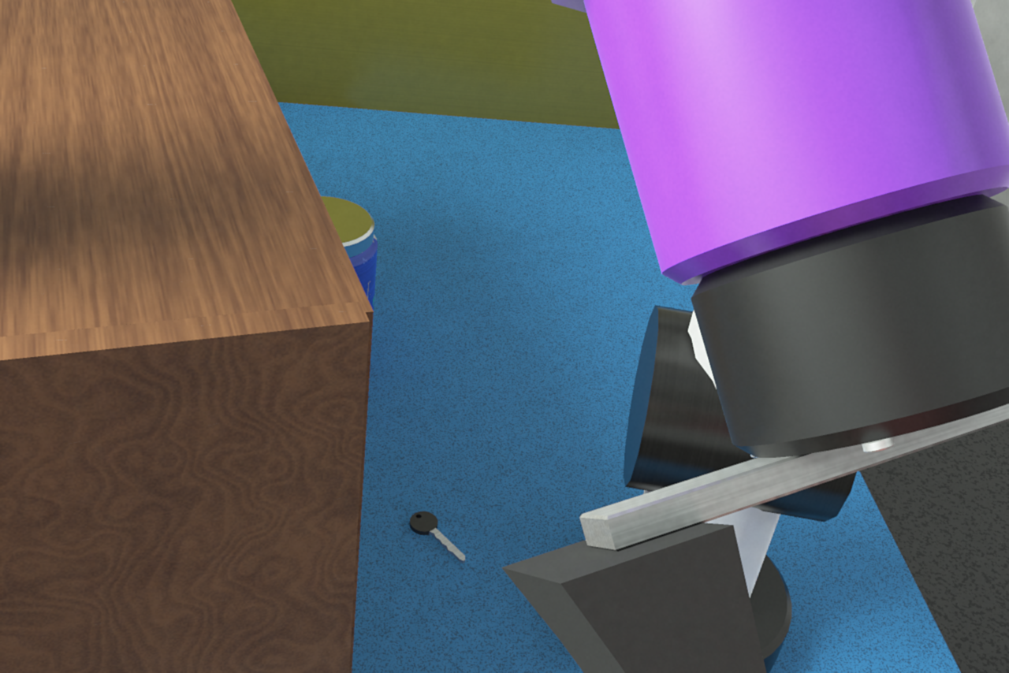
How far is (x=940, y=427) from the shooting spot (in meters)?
0.20

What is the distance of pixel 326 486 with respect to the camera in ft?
1.53

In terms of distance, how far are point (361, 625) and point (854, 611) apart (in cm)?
33.0

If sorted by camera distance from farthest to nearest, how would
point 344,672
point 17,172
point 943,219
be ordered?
point 344,672 → point 17,172 → point 943,219

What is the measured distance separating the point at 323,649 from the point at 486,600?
19.0cm

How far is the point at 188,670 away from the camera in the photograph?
50.3 cm

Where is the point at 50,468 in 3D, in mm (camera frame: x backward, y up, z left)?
(-411, -50, 172)

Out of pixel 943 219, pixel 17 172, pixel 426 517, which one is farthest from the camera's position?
pixel 426 517

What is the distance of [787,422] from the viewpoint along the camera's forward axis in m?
0.18

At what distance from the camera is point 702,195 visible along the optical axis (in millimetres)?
183

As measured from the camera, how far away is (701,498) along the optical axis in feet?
0.59

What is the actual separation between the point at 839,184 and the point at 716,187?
20 millimetres

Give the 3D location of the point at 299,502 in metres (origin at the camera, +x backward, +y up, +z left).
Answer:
(-0.466, -0.071, 0.088)

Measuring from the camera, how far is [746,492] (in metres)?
0.18

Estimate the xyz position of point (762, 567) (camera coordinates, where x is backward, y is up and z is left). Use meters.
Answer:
(-0.705, -0.150, -0.168)

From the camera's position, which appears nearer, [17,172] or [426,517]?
[17,172]

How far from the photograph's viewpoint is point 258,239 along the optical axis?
464 mm

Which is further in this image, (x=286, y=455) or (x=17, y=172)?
(x=17, y=172)

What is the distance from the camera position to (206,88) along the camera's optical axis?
584 millimetres

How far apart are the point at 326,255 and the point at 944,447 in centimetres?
204.7

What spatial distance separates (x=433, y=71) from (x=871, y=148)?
115.4 centimetres

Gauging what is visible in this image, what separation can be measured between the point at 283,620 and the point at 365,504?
25.3cm

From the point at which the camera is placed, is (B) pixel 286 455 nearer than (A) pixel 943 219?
No
